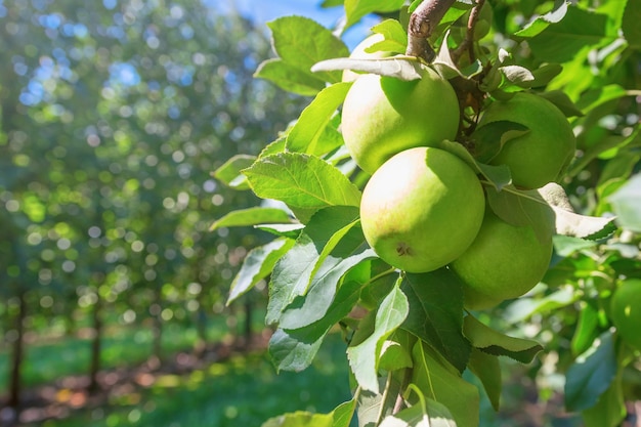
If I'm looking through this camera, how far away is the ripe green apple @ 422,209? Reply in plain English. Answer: About 17.0 inches from the camera.
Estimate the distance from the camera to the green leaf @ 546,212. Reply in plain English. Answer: The depth is 17.3 inches.
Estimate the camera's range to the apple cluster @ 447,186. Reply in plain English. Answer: That's 16.9 inches.
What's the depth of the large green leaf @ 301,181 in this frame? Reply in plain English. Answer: The camera is 19.3 inches from the large green leaf @ 301,181.
